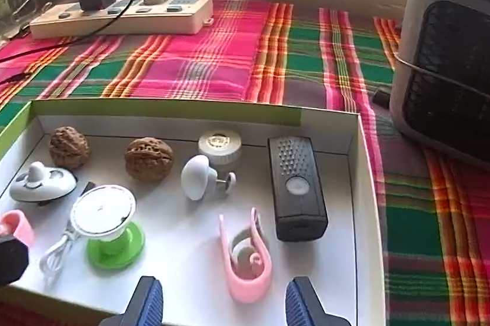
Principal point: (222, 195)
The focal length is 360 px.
Query: What is the position of the black remote in meters, measured from the camera along the axes x right, y down, z forward?
Result: (0.041, -0.005, 0.189)
Query: Give the position of the power strip in the camera frame (x right, y down, z forward), in meters.
Result: (-0.043, -0.205, 0.372)
Query: Determine the vector, in meters, from the camera's origin to the small heater, with components along x right, y down, z forward.
Result: (0.161, -0.085, 0.170)
Query: Give the pink clip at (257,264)'s coordinates in the camera frame, in meters, with axes x right, y down, z forward.
Result: (0.018, 0.032, 0.168)
